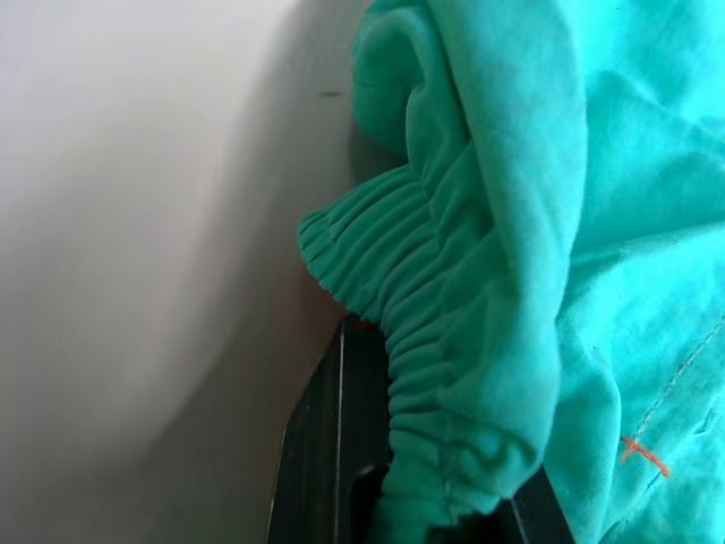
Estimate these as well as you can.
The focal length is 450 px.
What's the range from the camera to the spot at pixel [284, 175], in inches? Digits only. 3.8
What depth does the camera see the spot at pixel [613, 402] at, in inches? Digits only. 3.4
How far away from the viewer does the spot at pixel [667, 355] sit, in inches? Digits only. 4.0
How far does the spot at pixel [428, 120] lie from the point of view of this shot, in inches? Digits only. 2.7
